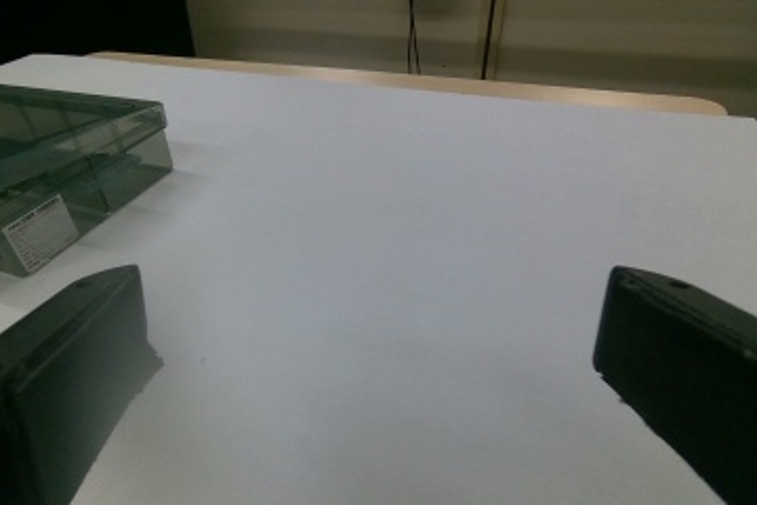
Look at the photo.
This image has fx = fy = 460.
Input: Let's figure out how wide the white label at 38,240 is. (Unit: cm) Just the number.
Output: 3.3
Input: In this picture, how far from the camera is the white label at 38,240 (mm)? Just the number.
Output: 240
